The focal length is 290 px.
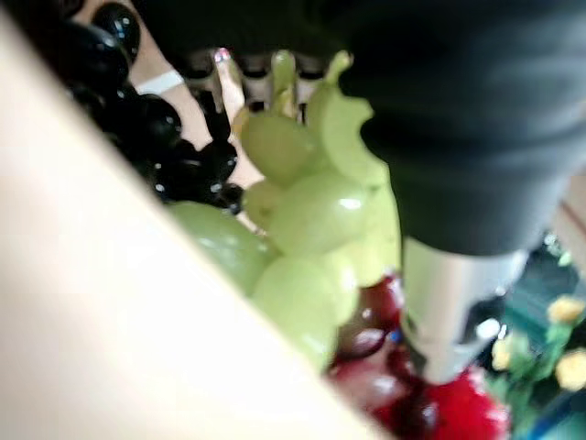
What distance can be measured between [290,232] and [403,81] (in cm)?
5.0

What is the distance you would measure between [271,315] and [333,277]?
0.95 inches

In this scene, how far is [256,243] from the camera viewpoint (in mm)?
88

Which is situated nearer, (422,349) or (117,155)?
(422,349)

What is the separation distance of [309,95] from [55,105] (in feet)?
0.254

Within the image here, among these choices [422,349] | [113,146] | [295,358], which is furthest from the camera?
[113,146]

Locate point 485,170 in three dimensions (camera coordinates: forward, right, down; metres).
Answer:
(0.056, 0.036, -0.013)

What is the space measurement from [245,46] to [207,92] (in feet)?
0.179

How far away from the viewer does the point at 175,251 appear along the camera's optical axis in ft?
0.205

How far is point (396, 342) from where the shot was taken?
0.414ft

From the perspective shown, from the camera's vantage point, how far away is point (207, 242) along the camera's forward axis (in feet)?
0.258

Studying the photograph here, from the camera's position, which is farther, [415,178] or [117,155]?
[117,155]

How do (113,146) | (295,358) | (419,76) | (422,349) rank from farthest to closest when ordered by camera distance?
(113,146)
(422,349)
(295,358)
(419,76)

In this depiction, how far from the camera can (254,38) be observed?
0.076m

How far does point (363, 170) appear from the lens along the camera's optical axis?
0.287 feet

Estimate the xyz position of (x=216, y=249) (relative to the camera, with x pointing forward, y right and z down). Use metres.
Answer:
(0.079, -0.023, 0.004)

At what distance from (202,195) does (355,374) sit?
0.113 m

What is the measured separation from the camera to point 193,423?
5.7 centimetres

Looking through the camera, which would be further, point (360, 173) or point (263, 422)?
point (360, 173)

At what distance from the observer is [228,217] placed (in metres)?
0.087

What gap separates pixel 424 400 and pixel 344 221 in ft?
0.300

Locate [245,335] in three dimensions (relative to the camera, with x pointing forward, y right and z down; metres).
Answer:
(0.065, -0.012, 0.022)

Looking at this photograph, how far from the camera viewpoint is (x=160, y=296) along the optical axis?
0.059 meters
